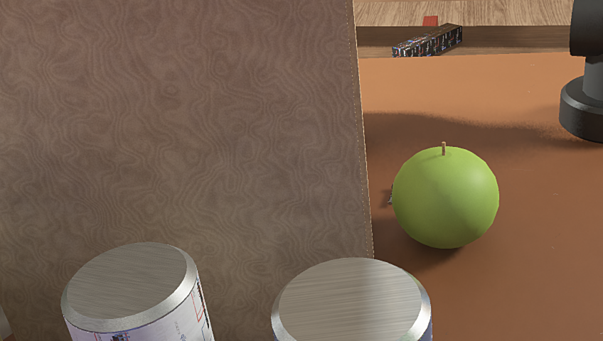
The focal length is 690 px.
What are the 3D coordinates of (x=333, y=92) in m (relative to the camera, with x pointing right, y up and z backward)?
(0.017, 0.041, -0.364)

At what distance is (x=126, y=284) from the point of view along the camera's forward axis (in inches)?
12.94

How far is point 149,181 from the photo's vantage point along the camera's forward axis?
396mm

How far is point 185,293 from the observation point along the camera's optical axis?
0.323 meters

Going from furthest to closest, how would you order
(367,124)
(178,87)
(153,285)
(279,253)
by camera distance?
(367,124) → (279,253) → (178,87) → (153,285)

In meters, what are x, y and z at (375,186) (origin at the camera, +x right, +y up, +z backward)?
(0.065, -0.014, -0.608)

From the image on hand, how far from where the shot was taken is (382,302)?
0.314m

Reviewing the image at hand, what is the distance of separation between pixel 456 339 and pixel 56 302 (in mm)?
259

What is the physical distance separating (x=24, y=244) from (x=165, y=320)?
0.156m

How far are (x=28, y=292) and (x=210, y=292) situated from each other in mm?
118

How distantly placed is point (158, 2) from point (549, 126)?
1.477ft

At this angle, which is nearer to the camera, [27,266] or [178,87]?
[178,87]

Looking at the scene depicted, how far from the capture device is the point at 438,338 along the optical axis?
1.448 ft

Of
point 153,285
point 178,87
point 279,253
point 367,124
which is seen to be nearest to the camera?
point 153,285

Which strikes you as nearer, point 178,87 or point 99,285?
point 99,285

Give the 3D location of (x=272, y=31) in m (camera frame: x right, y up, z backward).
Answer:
(-0.015, 0.070, -0.348)

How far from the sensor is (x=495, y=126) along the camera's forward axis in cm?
67.9

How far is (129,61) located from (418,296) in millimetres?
189

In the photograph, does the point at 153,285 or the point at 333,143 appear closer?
the point at 153,285

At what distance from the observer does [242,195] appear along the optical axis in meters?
0.398

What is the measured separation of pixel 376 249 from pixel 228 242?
0.153 metres

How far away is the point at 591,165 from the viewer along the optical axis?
0.596m

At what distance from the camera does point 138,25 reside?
0.350m
